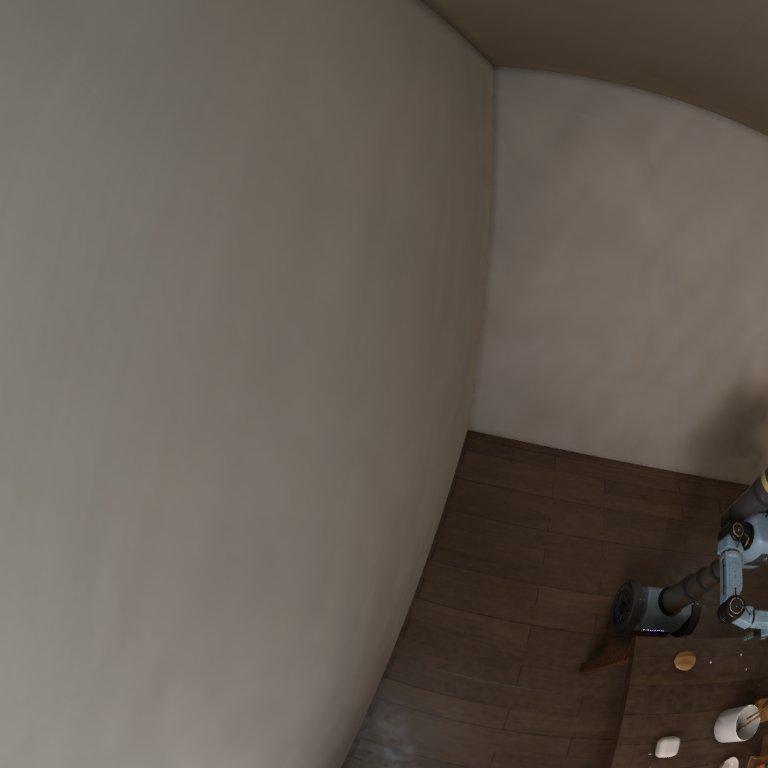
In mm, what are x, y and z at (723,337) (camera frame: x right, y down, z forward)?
(2171, -297, 1695)

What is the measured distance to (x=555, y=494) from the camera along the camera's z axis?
8.404 feet

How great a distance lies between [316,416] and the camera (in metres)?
0.442

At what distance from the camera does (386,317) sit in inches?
24.01

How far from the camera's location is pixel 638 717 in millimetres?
858

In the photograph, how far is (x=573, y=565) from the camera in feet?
6.979

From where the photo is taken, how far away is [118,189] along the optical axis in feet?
0.490

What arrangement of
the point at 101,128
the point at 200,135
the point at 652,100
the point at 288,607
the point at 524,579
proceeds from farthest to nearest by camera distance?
the point at 524,579
the point at 652,100
the point at 288,607
the point at 200,135
the point at 101,128

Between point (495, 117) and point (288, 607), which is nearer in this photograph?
point (288, 607)

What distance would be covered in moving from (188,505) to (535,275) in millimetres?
2187

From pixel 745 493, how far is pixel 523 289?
1668mm

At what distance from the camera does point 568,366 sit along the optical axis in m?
2.343

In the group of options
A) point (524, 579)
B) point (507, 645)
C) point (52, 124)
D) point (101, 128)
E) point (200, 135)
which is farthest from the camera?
point (524, 579)

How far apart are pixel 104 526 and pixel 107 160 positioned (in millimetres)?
214

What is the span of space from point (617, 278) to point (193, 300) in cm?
224.3

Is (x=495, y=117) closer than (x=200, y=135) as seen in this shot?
No

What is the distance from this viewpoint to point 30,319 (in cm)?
12.1

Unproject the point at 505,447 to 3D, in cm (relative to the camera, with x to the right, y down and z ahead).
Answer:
(99.5, 52.0, 293.8)

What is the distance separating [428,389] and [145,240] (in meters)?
0.941

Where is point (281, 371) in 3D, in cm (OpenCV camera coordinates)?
(-9.9, -1.2, 35.3)

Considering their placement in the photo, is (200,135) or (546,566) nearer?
(200,135)

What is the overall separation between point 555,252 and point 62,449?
7.298 ft

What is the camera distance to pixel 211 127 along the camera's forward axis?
194 mm
